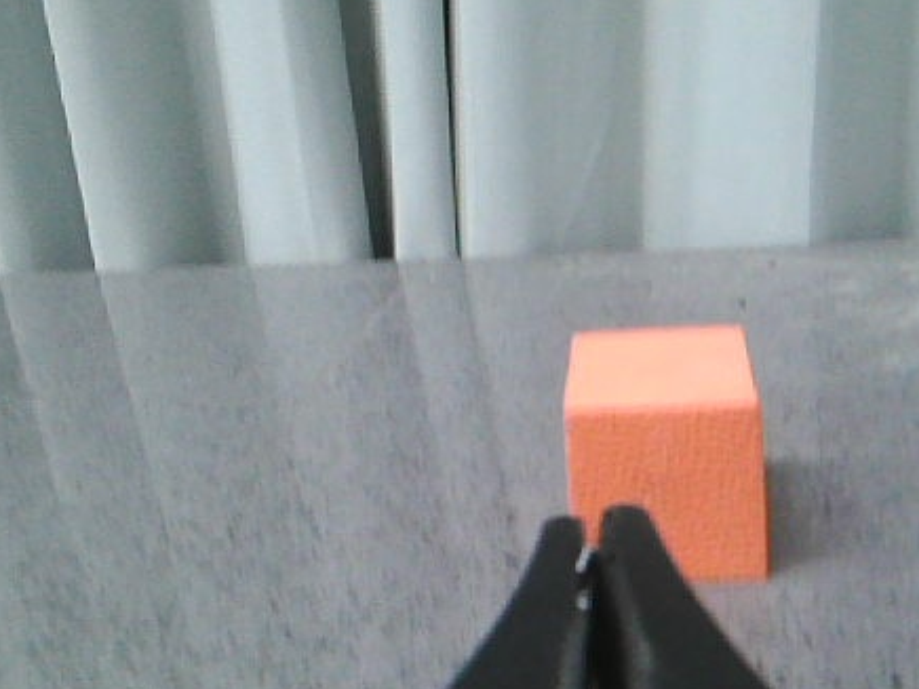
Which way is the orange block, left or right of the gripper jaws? right
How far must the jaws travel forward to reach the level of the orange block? 7.2 in
